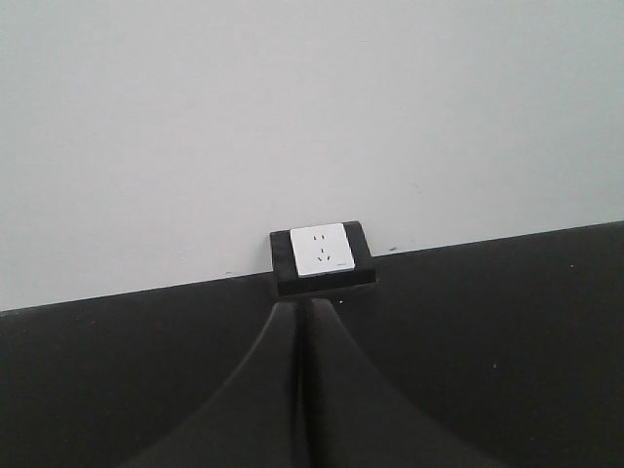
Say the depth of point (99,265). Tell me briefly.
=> Looks like 738 mm.
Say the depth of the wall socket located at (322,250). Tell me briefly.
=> Looks like 725 mm.
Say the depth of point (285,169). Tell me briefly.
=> Looks like 735 mm.
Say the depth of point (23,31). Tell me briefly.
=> Looks like 620 mm.
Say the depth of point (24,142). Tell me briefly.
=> Looks like 664 mm.
